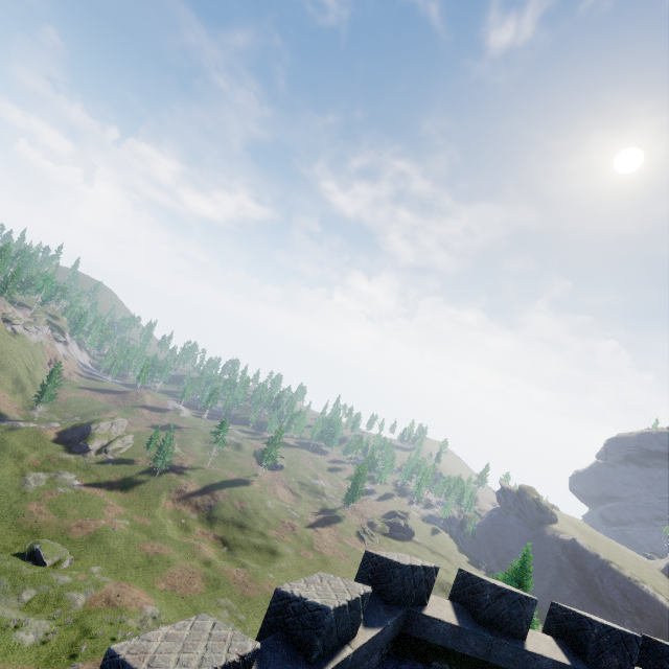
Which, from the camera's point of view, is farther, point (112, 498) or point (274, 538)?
point (274, 538)

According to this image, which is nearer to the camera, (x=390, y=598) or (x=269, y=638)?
(x=269, y=638)

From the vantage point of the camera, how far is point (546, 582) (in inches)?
3093

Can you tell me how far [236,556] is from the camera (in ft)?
181

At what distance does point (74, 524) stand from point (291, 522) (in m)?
38.3

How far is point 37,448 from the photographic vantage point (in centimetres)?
5975

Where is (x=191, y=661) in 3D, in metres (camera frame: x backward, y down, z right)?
(-3.93, 3.84, -1.68)

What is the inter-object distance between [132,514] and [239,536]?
61.2ft

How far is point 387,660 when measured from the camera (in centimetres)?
751

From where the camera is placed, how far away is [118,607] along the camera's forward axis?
109 ft

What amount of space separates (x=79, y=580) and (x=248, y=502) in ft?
126

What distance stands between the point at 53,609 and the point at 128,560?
13046 millimetres

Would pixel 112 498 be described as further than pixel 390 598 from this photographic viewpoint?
Yes

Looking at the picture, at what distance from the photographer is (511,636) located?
8.31 m

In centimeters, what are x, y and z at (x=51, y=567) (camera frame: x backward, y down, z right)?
(-3616, 2514, -3056)

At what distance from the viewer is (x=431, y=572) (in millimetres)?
8195

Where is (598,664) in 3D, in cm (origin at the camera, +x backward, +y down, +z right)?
(-845, 833, 667)

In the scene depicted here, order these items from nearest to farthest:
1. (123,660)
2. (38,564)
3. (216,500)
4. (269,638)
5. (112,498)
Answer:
(123,660), (269,638), (38,564), (112,498), (216,500)

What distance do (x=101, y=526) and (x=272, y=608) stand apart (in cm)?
5728

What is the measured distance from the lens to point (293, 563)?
185ft

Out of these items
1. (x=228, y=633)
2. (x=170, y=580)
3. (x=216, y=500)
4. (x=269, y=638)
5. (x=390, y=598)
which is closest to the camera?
(x=228, y=633)

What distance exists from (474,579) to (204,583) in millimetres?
49361

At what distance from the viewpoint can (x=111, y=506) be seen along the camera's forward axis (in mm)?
54188
